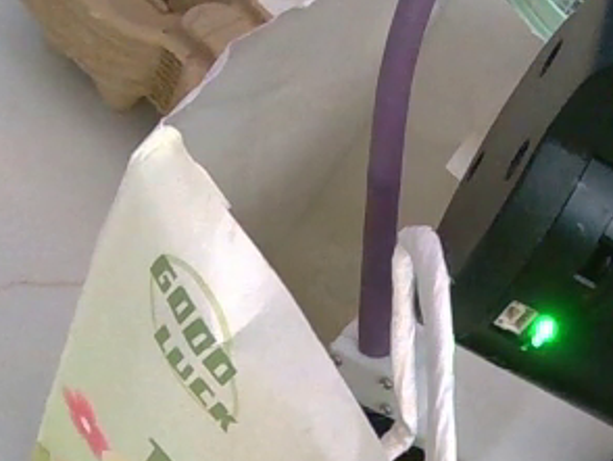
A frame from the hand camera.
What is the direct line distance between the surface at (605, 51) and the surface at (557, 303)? 3.4 centimetres
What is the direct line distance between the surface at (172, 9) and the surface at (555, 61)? 40.4 centimetres
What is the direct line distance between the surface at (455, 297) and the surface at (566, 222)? 2.1 centimetres
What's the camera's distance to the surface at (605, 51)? 9.7 centimetres
